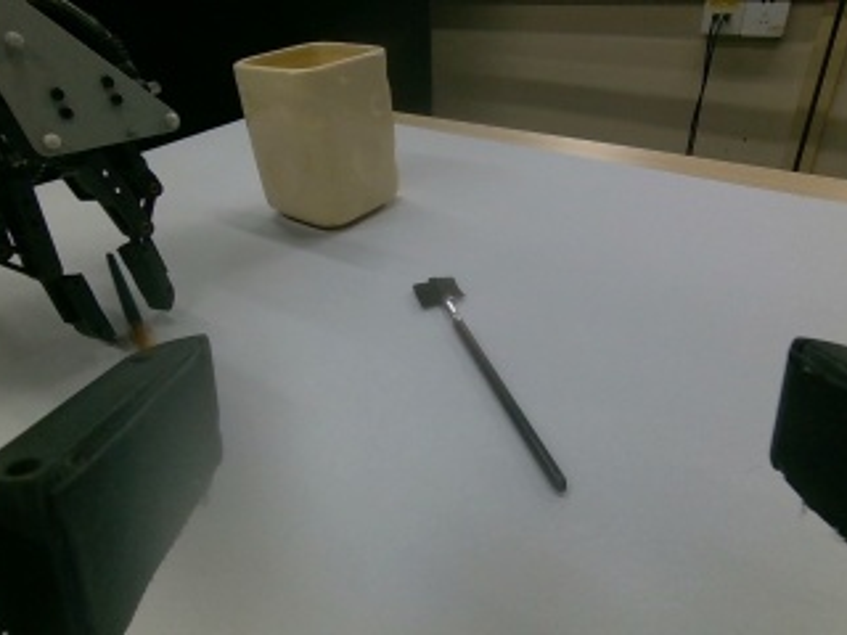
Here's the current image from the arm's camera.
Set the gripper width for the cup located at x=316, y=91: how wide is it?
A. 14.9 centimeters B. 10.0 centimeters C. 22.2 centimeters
B
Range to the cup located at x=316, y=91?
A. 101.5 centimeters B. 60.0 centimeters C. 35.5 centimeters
C
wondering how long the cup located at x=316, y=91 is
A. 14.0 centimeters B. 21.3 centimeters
A
